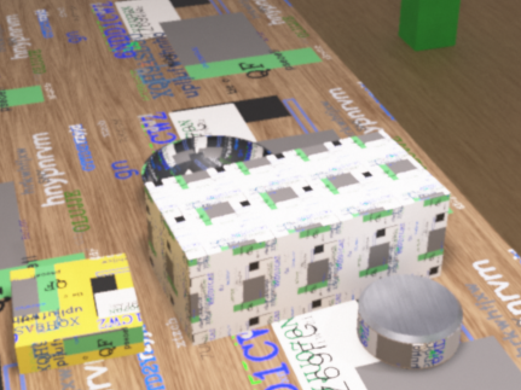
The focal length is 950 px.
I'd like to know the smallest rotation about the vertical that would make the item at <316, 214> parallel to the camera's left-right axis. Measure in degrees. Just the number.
23
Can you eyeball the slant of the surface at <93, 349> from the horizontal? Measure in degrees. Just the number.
90
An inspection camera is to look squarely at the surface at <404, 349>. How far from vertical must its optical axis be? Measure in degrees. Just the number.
90
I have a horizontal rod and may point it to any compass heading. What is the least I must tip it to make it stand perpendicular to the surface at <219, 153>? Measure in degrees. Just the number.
37
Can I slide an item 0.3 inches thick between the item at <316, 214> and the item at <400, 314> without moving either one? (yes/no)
yes
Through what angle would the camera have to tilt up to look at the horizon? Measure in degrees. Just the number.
34
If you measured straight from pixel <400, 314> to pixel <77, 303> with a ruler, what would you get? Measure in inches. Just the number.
10.4
